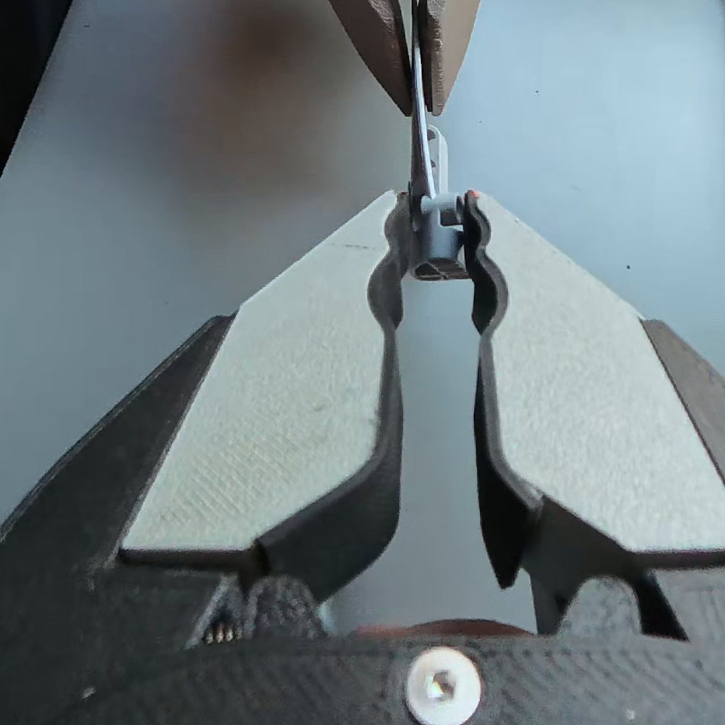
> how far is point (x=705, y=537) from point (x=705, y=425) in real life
1.6 cm.
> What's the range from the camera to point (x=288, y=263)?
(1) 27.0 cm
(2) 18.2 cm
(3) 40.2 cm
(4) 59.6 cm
(2)
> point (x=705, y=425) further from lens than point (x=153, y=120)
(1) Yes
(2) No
(2)
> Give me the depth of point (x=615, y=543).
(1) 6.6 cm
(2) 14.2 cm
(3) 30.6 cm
(1)
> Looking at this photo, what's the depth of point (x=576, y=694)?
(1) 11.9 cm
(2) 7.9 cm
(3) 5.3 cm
(3)
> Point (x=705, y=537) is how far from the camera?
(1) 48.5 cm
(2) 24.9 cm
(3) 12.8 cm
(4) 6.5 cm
(4)
